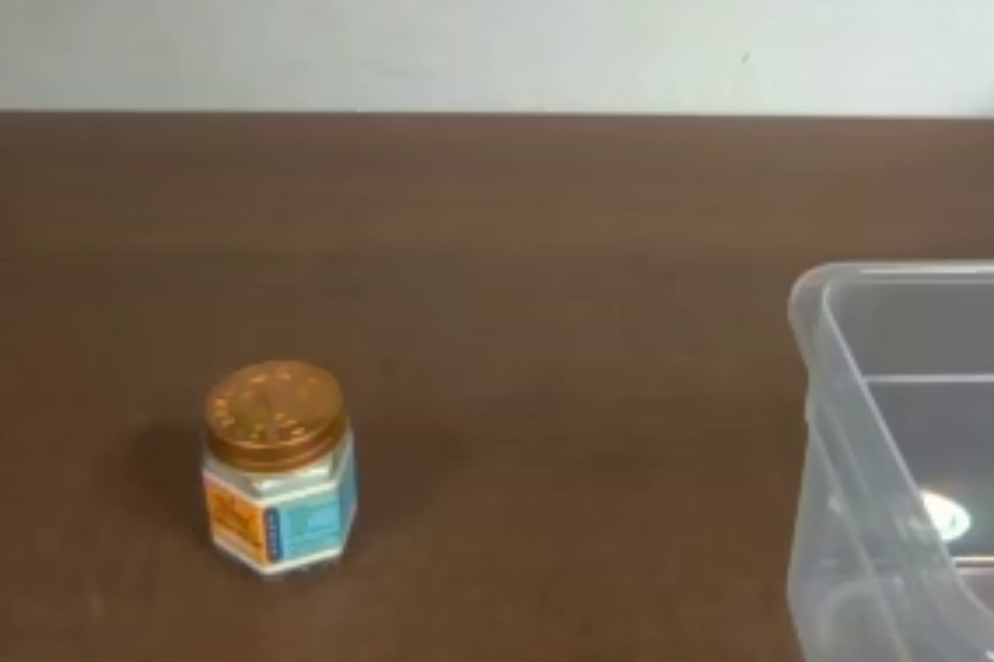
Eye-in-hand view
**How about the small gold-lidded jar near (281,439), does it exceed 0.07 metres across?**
No.

